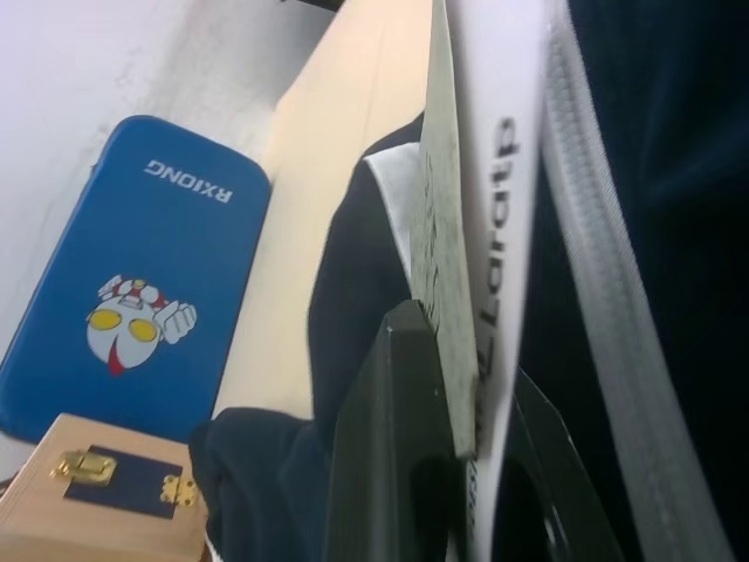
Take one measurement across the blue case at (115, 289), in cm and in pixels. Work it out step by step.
Actual span ≈ 18.5 cm
Edges: (51, 261), (231, 340)
Span in the image = √((231 − 51)² + (340 − 261)²) = 197 px
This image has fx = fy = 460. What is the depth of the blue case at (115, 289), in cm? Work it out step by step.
Distance from the camera = focal length × actual span / span in the image = 460 × 18.5 / 197 = 43.2 cm
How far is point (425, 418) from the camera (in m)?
0.06
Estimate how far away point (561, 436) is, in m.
0.07
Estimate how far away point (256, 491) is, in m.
0.21
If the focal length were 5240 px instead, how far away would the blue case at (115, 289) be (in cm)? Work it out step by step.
Distance from the camera = focal length × actual span / span in the image = 5240 × 18.5 / 197 = 492.1 cm
